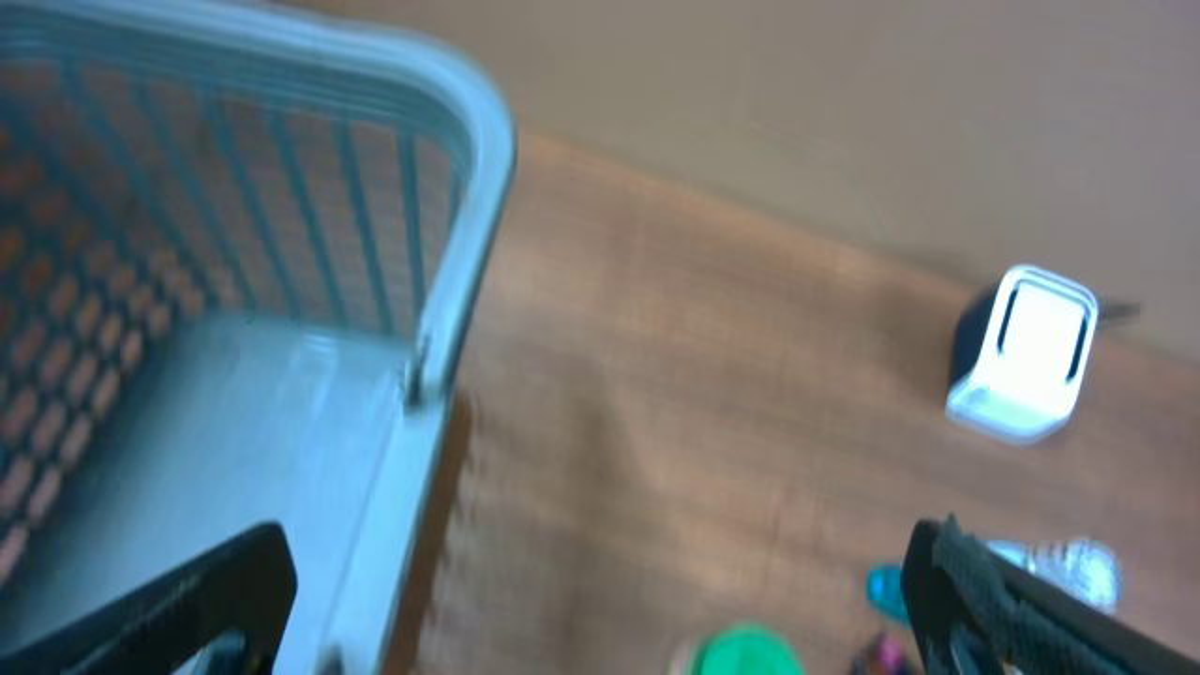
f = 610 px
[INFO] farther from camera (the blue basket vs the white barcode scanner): The white barcode scanner
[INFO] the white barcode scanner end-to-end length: 15.3 cm
